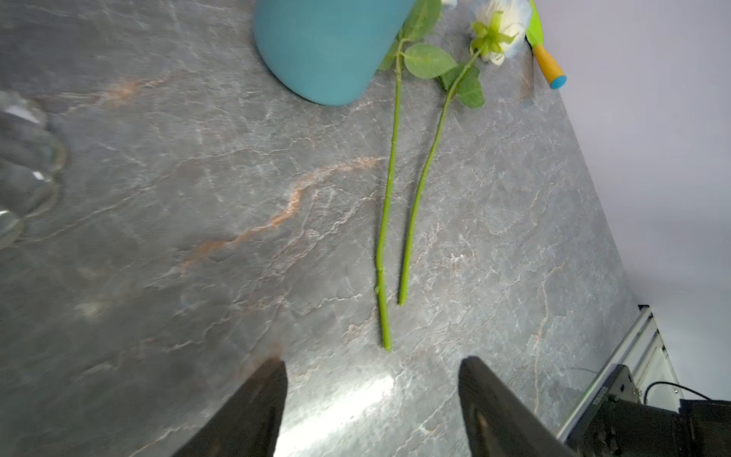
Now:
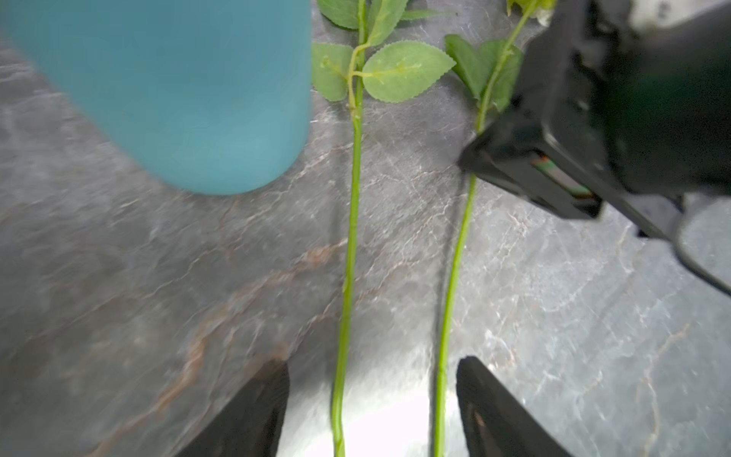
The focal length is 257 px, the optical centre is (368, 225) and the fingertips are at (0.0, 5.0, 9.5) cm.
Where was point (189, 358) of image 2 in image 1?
[291, 200]
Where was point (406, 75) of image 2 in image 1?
[429, 64]
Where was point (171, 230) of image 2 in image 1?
[279, 118]
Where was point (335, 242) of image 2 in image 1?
[376, 156]
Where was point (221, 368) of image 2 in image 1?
[310, 211]
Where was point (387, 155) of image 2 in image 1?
[406, 114]
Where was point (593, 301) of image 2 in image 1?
[516, 235]
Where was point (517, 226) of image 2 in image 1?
[477, 180]
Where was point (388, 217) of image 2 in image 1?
[406, 151]
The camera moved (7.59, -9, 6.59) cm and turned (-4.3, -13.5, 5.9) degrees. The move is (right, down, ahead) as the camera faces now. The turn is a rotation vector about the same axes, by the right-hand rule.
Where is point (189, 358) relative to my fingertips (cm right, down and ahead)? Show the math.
Match in image 1: (291, 200)
Lens distortion: small
Corrected for the turn = (291, 200) rotated by (4.3, 13.5, -5.9) degrees = (350, 187)
Parallax in y = 187 - 358 = -171 px
Pixels from centre = 187 - 225 = -38 px
Depth = (focal length × move down - pixels from centre × move ahead) / parallax = (257 × (-9) - (-38) × 6.59) / (-171) = (-2313 - (-250.42)) / (-171) = -2062.58 / (-171) = 12.1 cm
Right of the camera ≈ -8.5 cm
Down from the camera ≈ 5.8 cm
Offset = (right, down, depth) - fingertips = (-8.5, 5.8, 12.1) - (0.0, 5.0, 9.5) = (-8.5, 0.8, 2.6) cm
Between the fingers? no
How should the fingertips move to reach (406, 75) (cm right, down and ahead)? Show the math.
Match in image 1: (429, 64)
Lens distortion: small
Corrected for the turn = (429, 64) rotated by (4.3, 13.5, -5.9) degrees = (482, 11)
Parallax in x = 482 - 406 = 76 px
Pixels from centre = 482 - 368 = 114 px
Depth = (focal length × move right - pixels from centre × move ahead) / parallax = (257 × 7.59 - 114 × 6.59) / 76 = (1950.63 - 751.26) / 76 = 1199.37 / 76 = 15.8 cm
Right of the camera ≈ 2.3 cm
Down from the camera ≈ -8.6 cm
Offset = (right, down, depth) - fingertips = (2.3, -8.6, 15.8) - (0.0, 5.0, 9.5) = (2.3, -13.6, 6.3) cm
Between the fingers? no
